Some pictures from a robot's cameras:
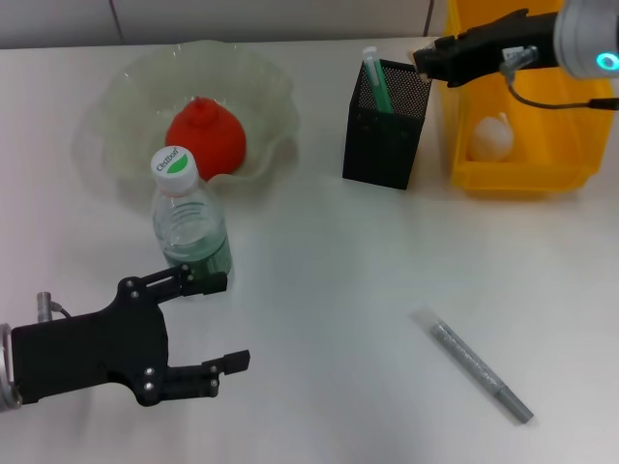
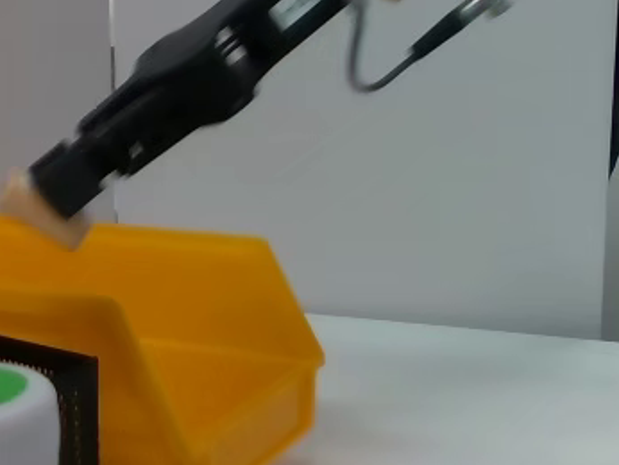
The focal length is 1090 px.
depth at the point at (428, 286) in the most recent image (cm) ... 86.8
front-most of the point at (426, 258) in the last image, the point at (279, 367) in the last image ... point at (279, 367) in the last image
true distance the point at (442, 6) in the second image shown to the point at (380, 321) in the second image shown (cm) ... 25.7
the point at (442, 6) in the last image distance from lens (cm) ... 82.4
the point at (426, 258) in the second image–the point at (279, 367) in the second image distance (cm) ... 32.7
